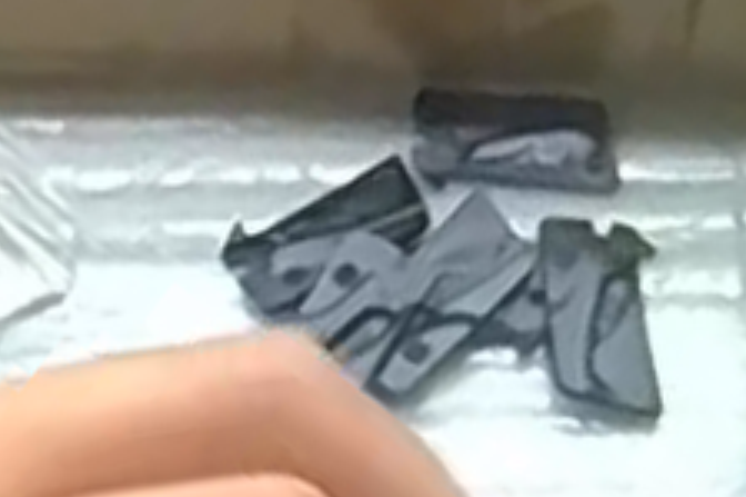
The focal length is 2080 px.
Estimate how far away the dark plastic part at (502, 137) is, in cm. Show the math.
Edge pixels: (411, 138), (614, 147)
Physical size ≈ 3.4 cm
Size in the image = √((614 − 411)² + (147 − 138)²) = 203 px
Distance = focal length × physical size / size in the image = 2080 × 3.4 / 203 = 34.8 cm
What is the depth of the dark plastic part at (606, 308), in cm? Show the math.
Edge pixels: (587, 219), (602, 420)
Physical size ≈ 3.2 cm
Size in the image = √((602 − 587)² + (420 − 219)²) = 202 px
Distance = focal length × physical size / size in the image = 2080 × 3.2 / 202 = 33.0 cm
